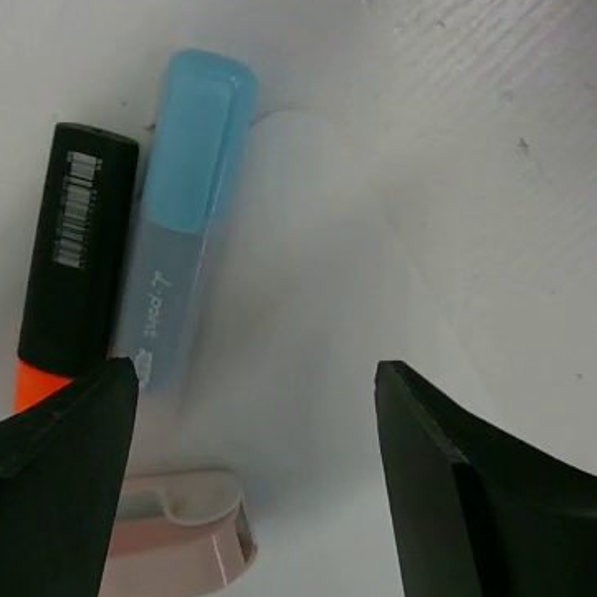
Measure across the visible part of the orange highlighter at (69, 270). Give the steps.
Real size: about 2.5 cm
Edges: (32, 265), (120, 279)
Size in pixels = sqrt((120 - 32)^2 + (279 - 265)^2) = 89 px
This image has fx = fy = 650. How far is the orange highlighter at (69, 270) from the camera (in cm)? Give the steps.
Depth = focal length * real size / size in pixels = 650 * 2.5 / 89 = 18.3 cm
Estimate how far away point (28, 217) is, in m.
0.195
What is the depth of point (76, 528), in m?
0.109
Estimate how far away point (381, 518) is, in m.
0.220
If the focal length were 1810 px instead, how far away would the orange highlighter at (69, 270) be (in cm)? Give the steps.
Depth = focal length * real size / size in pixels = 1810 * 2.5 / 89 = 50.8 cm
